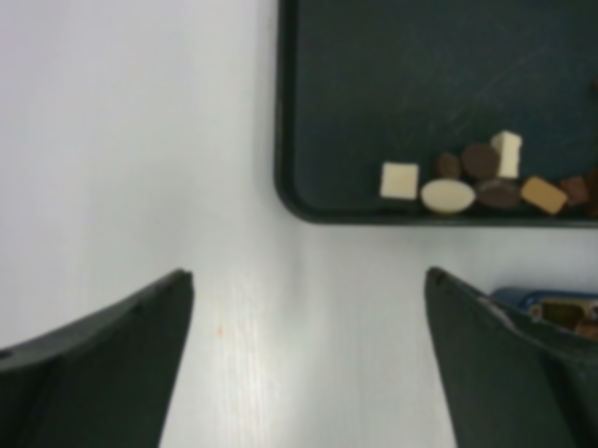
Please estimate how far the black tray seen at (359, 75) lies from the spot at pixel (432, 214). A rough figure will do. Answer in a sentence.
The direct distance between the black tray seen at (359, 75) and the spot at pixel (432, 214) works out to 133 millimeters.
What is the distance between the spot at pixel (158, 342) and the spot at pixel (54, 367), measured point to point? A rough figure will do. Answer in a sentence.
Going straight from the spot at pixel (158, 342) to the spot at pixel (54, 367) covers 46 millimeters.
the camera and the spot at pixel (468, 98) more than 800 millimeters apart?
no
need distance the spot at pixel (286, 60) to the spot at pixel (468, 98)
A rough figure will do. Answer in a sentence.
Measured point to point, the spot at pixel (286, 60) and the spot at pixel (468, 98) are 155 millimeters apart.
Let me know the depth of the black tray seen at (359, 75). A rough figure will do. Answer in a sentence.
In this image, the depth of the black tray seen at (359, 75) is roughly 339 millimeters.
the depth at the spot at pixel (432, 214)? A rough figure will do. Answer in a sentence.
From the viewpoint of this photo, the spot at pixel (432, 214) is 316 millimeters away.
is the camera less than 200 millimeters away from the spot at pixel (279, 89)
no
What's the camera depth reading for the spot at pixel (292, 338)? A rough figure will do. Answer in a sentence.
In this image, the depth of the spot at pixel (292, 338) is roughly 318 millimeters.
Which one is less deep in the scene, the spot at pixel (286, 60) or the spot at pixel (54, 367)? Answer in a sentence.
In this photo, of the spot at pixel (286, 60) and the spot at pixel (54, 367), the one closer to the camera is the spot at pixel (54, 367).
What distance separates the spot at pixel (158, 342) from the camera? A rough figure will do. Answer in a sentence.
From the lens, the spot at pixel (158, 342) is about 115 millimeters away.
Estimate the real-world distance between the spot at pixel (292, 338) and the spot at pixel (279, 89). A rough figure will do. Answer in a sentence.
Measured in 3D, the distance from the spot at pixel (292, 338) to the spot at pixel (279, 89) is 197 millimeters.
